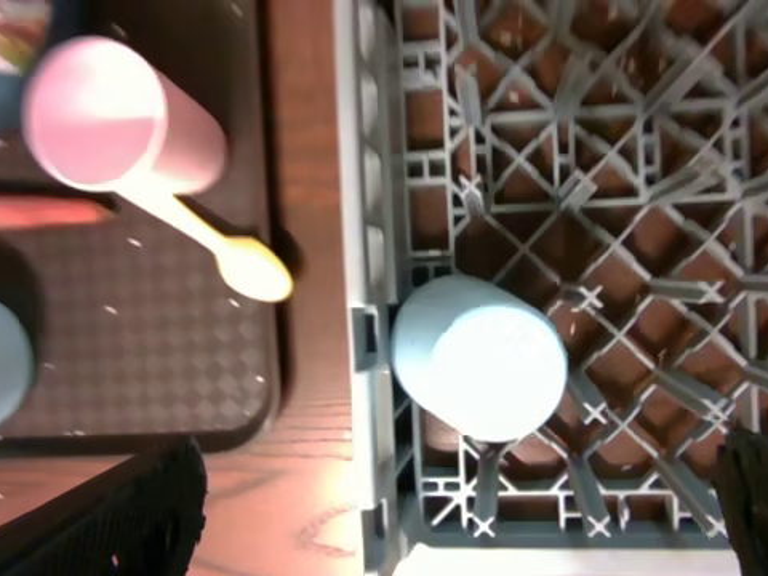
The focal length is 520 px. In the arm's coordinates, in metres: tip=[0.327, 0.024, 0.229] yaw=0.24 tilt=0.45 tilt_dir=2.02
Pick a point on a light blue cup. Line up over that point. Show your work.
Light blue cup: at (477, 349)
Spot straight below the gripper: (478, 377)
Error right in the picture ≈ 0.000 m
Error up in the picture ≈ 0.011 m
Picture right, in the arm's axes = (cos(yaw), sin(yaw)) = (cos(0.24), sin(0.24)) = (0.971, 0.238)
Picture up, in the arm's axes = (-sin(yaw), cos(yaw)) = (-0.238, 0.971)
Move = error right × picture right + error up × picture up = 0.000 × (0.971, 0.238) + 0.011 × (-0.238, 0.971) = (-0.003, 0.011) m
Target = tip + move = (0.327, 0.024) + (-0.003, 0.011) = (0.324, 0.035) m
Distance to move = √((-0.003)² + 0.011²) = 0.011 m
Lined up already (within 0.02 m)? 0.011 < 0.02, so yes
